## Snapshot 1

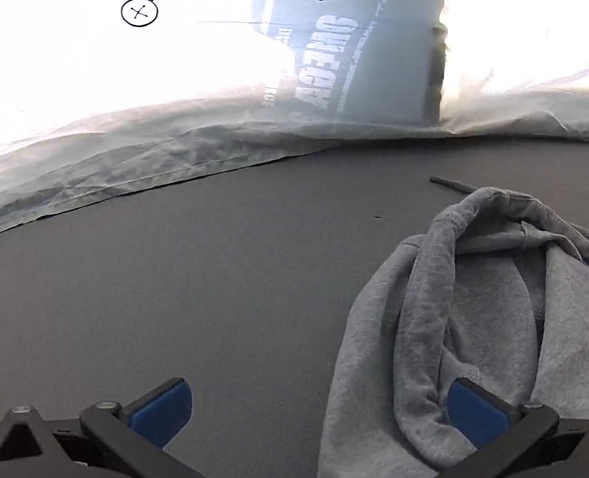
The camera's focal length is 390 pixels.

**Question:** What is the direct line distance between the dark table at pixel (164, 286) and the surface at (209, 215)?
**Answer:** ~2.7 inches

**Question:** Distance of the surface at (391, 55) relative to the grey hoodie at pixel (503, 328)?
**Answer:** ~9.1 inches

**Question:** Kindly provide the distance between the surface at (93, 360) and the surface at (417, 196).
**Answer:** ~10.2 inches

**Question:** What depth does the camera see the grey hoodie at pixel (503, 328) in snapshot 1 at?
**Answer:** ~7.3 inches

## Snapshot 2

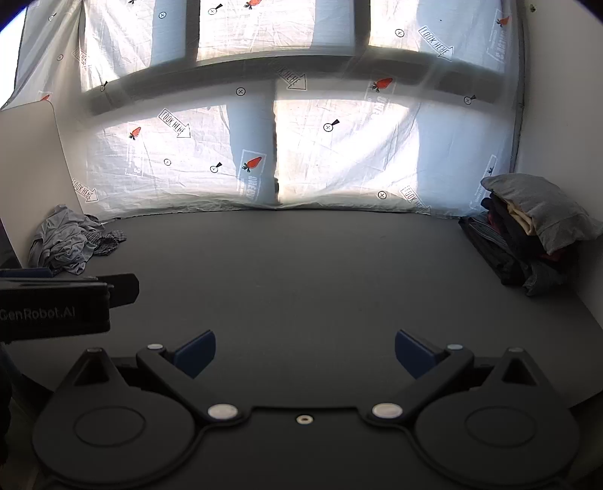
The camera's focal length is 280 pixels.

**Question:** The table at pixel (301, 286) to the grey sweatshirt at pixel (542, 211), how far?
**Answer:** ~23.5 inches

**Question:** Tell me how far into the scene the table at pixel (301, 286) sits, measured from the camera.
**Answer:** ~22.9 inches

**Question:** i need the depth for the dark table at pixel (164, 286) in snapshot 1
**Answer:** ~10.0 inches

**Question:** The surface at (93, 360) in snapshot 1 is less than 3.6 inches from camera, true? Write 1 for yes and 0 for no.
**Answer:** 0

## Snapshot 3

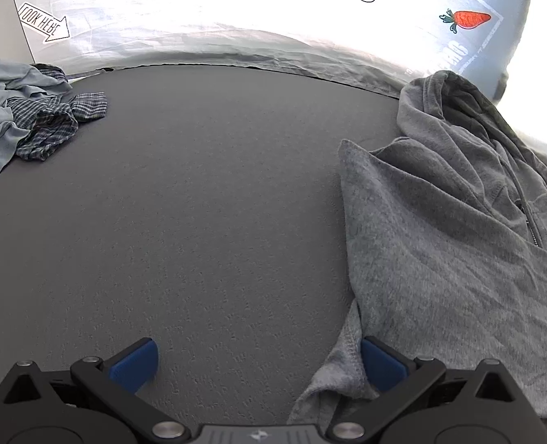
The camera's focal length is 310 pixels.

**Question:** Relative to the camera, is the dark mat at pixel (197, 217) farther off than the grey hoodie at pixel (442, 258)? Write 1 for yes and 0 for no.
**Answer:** 1

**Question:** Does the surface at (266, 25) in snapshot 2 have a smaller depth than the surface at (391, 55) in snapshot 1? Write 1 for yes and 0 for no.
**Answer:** 0

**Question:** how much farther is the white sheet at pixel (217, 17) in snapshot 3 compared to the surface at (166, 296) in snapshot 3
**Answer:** ~10.4 inches

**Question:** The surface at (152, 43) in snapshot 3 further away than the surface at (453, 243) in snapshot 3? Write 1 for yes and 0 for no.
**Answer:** 1

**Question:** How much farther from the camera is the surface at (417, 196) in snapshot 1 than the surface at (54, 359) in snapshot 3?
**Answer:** 6.3 inches

